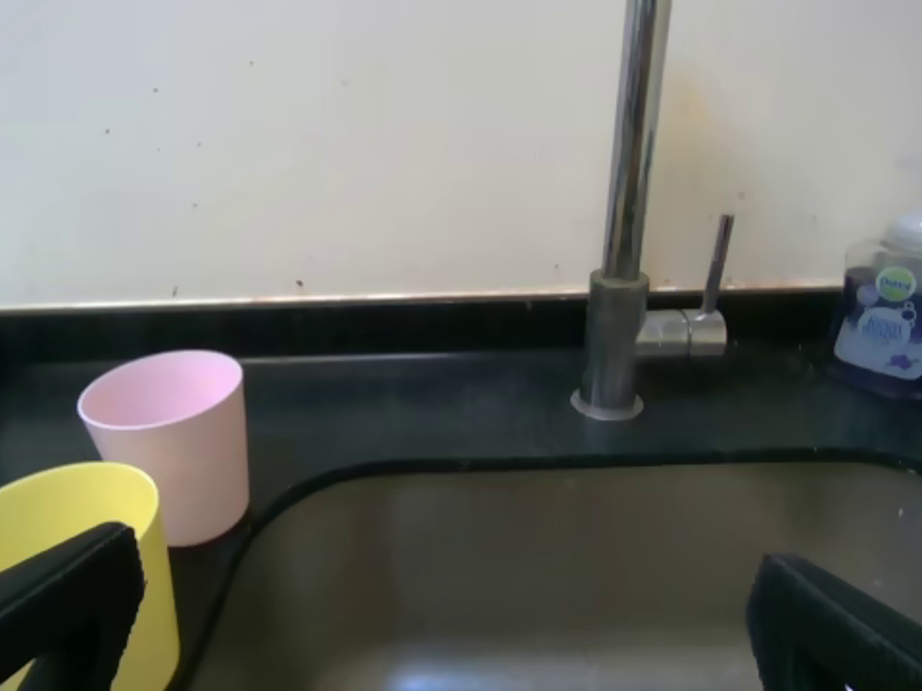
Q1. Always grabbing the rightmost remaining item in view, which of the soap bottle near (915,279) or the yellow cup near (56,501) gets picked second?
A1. The yellow cup.

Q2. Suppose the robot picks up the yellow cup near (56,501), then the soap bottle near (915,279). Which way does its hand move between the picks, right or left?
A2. Right.

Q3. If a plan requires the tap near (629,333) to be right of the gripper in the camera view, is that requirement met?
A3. Yes.

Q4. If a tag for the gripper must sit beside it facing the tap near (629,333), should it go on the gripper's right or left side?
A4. Right.

